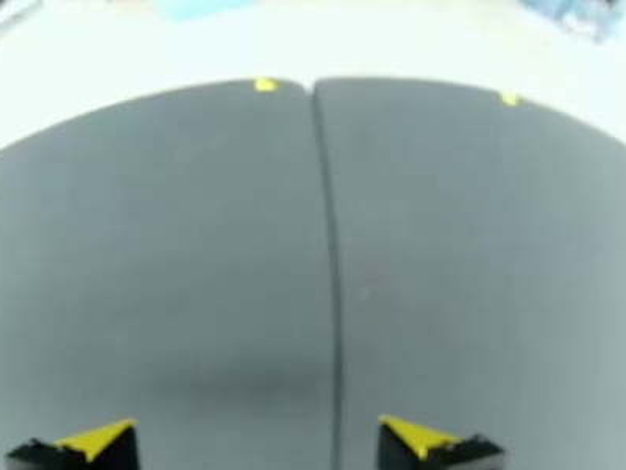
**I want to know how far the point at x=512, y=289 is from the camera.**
About 25.0 centimeters

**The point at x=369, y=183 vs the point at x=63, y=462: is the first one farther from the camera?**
Yes

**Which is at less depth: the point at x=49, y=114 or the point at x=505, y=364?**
The point at x=505, y=364

